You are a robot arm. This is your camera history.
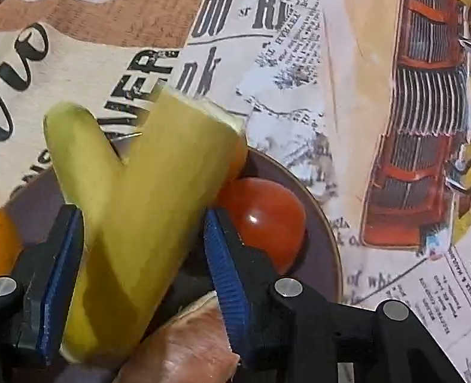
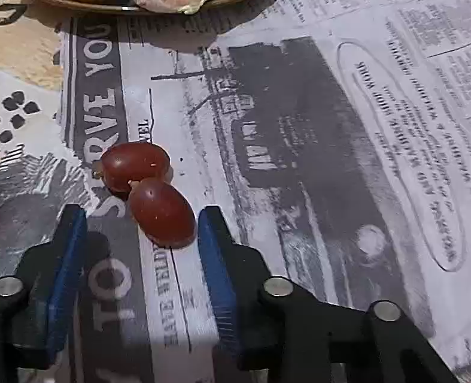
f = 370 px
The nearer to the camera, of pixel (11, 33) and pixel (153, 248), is pixel (153, 248).
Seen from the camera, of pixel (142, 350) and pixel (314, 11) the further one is pixel (314, 11).
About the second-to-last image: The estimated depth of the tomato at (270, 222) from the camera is 0.154 m.
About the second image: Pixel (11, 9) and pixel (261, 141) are 0.186 m apart.
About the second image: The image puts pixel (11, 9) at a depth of 0.190 m.
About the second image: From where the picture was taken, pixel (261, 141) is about 0.165 m away.
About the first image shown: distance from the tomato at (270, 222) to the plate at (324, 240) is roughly 0.041 m
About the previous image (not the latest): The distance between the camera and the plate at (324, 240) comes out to 0.179 m.
